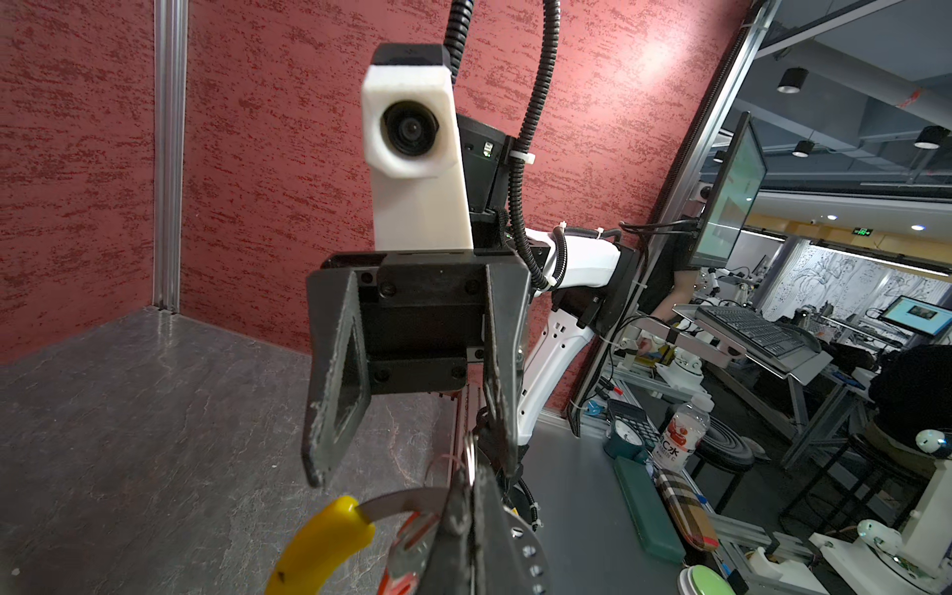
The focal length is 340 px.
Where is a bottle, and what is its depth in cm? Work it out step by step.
Position in the image: (685, 430)
Edges: (663, 467), (706, 394)
Size in pixels = sqrt((706 - 663)**2 + (467 - 394)**2) = 85 px
Real size ~ 18.0 cm
Distance from the camera = focal length * real size / size in pixels = 340 * 18.0 / 85 = 72.0 cm
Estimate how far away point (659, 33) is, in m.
0.62
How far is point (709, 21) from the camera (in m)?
0.62
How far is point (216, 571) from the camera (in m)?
0.38
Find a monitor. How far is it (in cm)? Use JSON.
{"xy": [735, 174], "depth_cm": 56.7}
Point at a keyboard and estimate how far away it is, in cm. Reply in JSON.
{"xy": [735, 319], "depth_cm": 59.6}
